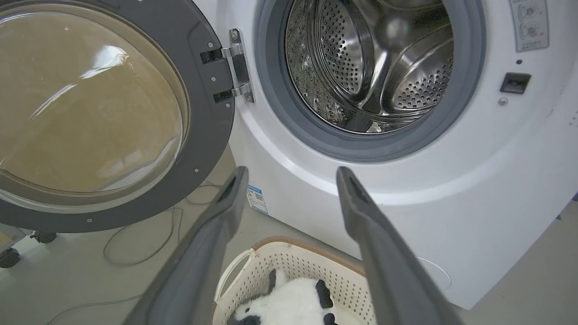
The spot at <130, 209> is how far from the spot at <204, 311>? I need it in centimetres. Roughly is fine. 46
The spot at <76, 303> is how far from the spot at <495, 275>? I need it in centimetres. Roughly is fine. 97
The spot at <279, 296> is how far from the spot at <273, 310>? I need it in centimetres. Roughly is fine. 3
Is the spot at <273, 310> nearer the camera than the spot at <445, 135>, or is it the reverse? spot at <445, 135>
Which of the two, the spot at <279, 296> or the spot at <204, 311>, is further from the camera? spot at <279, 296>
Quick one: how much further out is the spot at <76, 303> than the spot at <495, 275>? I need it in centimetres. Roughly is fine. 21
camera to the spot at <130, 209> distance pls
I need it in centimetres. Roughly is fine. 43
